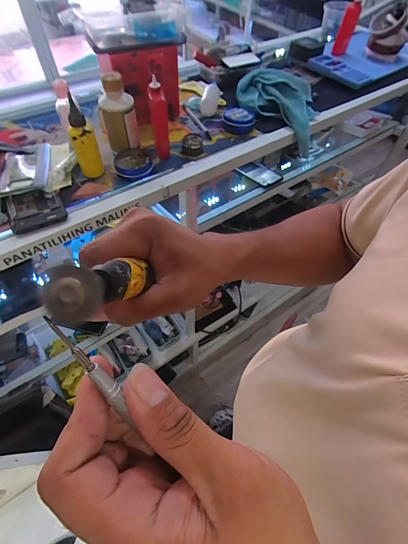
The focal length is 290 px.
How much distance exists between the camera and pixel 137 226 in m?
0.198

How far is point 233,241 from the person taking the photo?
27.5cm

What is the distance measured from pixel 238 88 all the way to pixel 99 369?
639 millimetres

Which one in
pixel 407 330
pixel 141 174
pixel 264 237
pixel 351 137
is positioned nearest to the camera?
pixel 407 330

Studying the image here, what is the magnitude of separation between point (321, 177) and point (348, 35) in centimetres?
49.0

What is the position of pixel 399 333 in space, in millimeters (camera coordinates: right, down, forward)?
(114, 36, 169)

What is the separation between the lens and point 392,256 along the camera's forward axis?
20.3 centimetres

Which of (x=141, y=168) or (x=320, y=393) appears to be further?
(x=141, y=168)

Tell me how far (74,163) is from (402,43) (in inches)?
35.91

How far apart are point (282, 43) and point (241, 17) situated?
1.244 m

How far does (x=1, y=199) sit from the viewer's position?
42.3 cm

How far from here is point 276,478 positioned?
129mm

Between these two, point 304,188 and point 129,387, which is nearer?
point 129,387

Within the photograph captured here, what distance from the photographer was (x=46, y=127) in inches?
21.19

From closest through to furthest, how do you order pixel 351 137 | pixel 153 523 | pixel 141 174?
pixel 153 523, pixel 141 174, pixel 351 137

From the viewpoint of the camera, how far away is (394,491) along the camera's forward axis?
0.490 feet

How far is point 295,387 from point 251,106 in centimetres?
54.6

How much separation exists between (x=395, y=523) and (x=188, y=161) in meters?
0.502

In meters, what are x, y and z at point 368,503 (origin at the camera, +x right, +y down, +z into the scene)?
(0.091, 0.128, 0.160)

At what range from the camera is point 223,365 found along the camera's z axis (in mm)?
1379

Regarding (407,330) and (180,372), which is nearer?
(407,330)

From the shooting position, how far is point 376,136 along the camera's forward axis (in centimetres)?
96.2

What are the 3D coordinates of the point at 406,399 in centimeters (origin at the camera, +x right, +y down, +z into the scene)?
(10.8, 6.8, 15.5)
